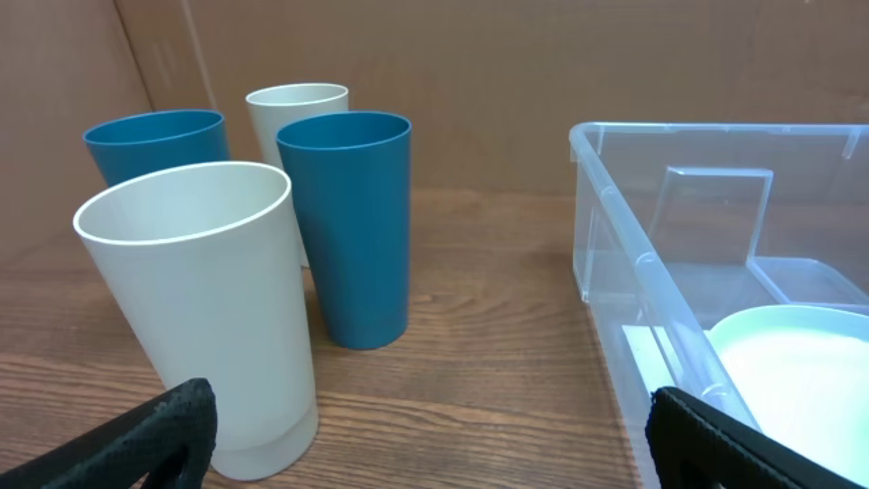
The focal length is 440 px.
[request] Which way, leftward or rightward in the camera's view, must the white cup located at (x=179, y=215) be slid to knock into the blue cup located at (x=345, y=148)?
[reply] rightward
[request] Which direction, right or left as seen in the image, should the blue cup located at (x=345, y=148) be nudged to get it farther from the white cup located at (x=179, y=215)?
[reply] right
